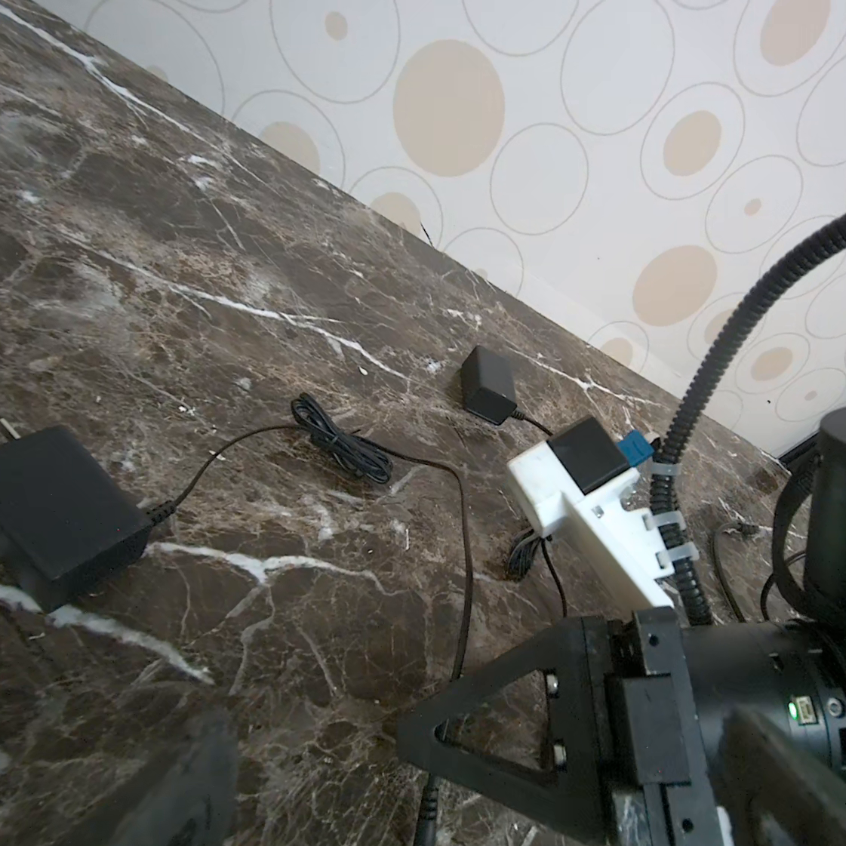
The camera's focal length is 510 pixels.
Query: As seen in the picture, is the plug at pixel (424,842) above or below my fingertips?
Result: Below
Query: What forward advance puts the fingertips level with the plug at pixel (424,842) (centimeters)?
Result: 5.2 centimeters
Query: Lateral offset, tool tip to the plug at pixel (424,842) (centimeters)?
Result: Left by 1.8 centimeters
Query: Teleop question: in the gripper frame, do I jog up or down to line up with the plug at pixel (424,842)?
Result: Down
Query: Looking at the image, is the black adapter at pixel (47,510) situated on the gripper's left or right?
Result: Left
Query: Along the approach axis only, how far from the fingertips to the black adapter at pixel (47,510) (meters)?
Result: 0.082 meters
